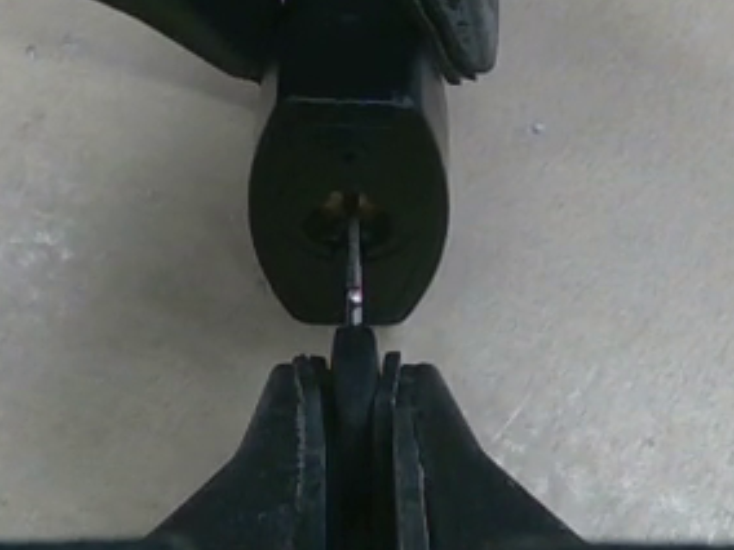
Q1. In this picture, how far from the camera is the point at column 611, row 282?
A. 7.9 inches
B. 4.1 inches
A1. A

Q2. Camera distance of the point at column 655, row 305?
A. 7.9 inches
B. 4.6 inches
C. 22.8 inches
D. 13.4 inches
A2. A

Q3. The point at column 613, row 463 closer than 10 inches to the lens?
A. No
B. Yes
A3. B

